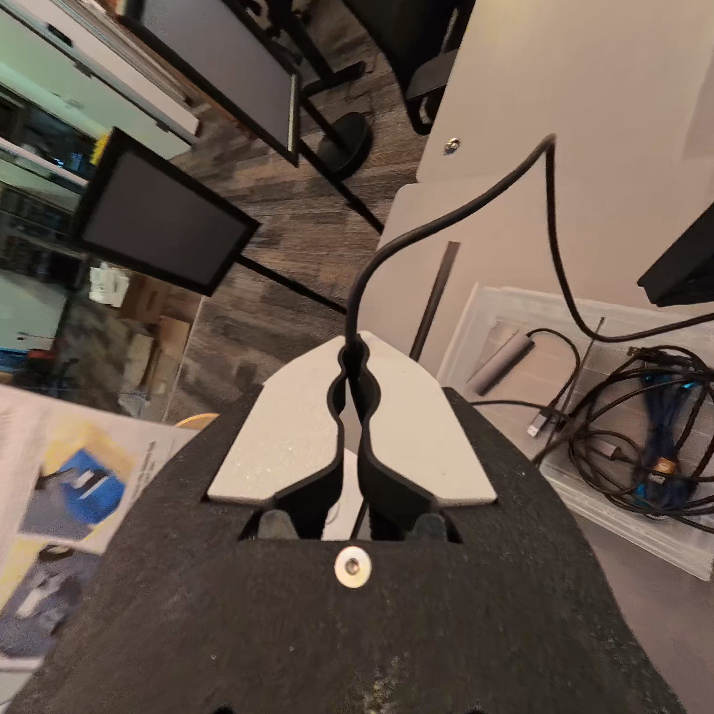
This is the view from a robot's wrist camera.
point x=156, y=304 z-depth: 294.5 cm
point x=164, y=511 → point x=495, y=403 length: 46.6 cm
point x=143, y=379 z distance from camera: 293.4 cm
